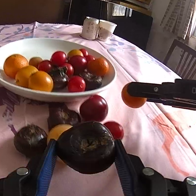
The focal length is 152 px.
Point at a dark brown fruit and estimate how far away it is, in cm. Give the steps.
Position in the image: (87, 147)
Edge pixels: (65, 163), (111, 133)
Apparent span = sqrt((111 - 65)^2 + (163 - 133)^2) = 55 px
True span: about 4.2 cm
Depth = focal length * true span / apparent span = 152 * 4.2 / 55 = 11.6 cm
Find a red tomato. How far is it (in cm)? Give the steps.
Position in the image: (115, 129)
Edge pixels: (109, 120), (122, 138)
Apparent span = sqrt((122 - 109)^2 + (138 - 120)^2) = 22 px
True span: about 2.8 cm
Depth = focal length * true span / apparent span = 152 * 2.8 / 22 = 19.3 cm
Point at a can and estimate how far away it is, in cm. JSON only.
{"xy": [91, 29], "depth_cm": 54.5}
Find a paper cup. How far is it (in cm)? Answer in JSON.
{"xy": [107, 30], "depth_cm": 55.7}
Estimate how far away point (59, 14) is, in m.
1.117
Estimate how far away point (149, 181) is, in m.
0.065
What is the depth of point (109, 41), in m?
0.598
